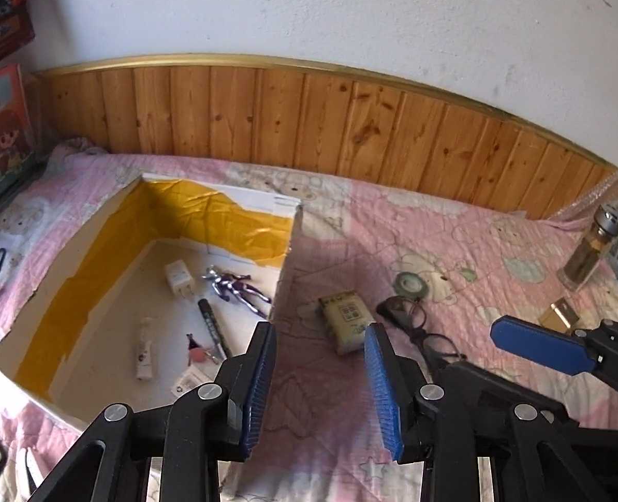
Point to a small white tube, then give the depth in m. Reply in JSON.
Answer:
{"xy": [145, 354], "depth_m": 0.308}

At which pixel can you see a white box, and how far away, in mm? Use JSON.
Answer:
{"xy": [63, 299], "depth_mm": 263}

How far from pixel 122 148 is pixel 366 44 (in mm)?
579

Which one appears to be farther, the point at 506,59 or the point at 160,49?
the point at 160,49

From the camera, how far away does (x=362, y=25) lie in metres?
0.456

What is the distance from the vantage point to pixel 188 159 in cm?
61.7

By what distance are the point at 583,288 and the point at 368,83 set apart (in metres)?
0.610

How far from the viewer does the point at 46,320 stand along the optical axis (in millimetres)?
235

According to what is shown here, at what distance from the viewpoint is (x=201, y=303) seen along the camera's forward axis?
371mm

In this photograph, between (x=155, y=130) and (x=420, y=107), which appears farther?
(x=155, y=130)

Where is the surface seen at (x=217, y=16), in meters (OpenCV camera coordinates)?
(-0.172, -0.429, 0.455)

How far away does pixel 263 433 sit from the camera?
27.5 centimetres

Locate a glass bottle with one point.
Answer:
(589, 253)

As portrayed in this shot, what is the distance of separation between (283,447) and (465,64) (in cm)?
66.3

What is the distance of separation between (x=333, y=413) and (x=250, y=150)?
52.5 centimetres

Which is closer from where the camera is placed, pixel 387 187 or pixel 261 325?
pixel 261 325

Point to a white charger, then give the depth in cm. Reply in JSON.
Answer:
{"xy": [178, 279], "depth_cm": 38.1}

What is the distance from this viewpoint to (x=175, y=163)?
60.2cm

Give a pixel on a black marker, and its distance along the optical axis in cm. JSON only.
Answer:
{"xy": [214, 328], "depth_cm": 34.6}

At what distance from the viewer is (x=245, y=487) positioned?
231mm

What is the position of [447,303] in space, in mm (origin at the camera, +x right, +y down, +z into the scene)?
(202, 76, 433)

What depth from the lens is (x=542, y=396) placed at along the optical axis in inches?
3.21

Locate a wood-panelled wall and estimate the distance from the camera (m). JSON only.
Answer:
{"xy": [322, 113], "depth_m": 0.573}
